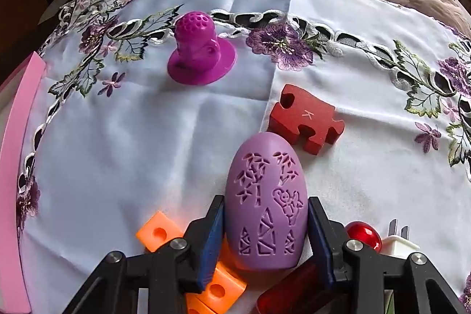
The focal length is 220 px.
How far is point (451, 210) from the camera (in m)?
0.122
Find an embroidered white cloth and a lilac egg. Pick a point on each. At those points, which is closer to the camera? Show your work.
Embroidered white cloth: pixel (434, 150), depth ~ 14.1 cm
Lilac egg: pixel (266, 193), depth ~ 9.9 cm
Compare the depths: 9.9 < 14.1
Closer: lilac egg
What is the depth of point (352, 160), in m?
0.137
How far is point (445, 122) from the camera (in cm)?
15.2
